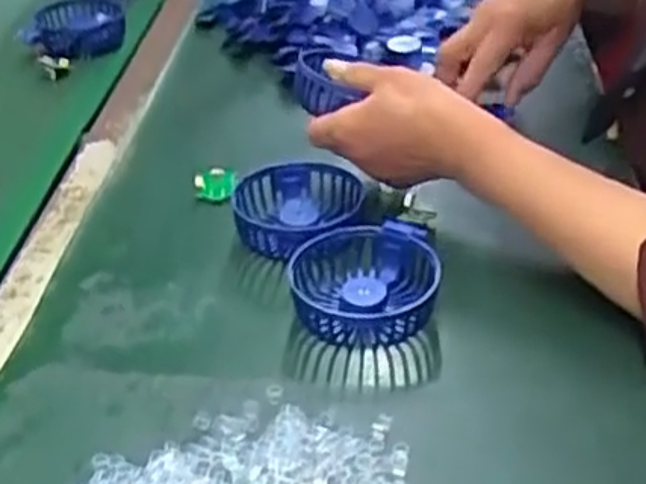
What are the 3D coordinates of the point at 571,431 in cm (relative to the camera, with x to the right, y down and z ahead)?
(13.0, 9.9, 48.4)

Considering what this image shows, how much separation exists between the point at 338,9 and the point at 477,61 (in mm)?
198

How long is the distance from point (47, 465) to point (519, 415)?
9.79 inches

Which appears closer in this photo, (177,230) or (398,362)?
(398,362)

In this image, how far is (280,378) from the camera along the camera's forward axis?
518mm

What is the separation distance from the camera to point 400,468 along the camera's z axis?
45.5 cm

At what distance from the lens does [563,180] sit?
0.565 meters

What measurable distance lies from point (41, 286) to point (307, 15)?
412 mm

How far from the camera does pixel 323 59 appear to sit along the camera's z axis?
2.204 ft

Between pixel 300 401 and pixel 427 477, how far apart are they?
8.4 centimetres

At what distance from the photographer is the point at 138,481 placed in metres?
0.450

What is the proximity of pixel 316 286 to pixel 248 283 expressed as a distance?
50 millimetres

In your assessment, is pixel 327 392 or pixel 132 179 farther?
pixel 132 179

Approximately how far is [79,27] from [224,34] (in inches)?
5.64

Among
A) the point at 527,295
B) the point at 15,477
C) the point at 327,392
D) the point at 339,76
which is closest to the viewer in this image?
the point at 15,477

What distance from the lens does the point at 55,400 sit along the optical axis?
0.508 m

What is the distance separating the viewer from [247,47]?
90.2 centimetres

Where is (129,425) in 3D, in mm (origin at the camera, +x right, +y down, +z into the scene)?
(-103, 97, 487)

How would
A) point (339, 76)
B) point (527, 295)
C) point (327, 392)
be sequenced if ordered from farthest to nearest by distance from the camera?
point (339, 76) → point (527, 295) → point (327, 392)

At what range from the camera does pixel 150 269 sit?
0.613 m

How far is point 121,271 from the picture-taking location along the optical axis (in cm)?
60.9

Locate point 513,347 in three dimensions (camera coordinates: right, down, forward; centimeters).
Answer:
(11.2, 6.2, 54.6)

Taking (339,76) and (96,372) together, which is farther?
(339,76)
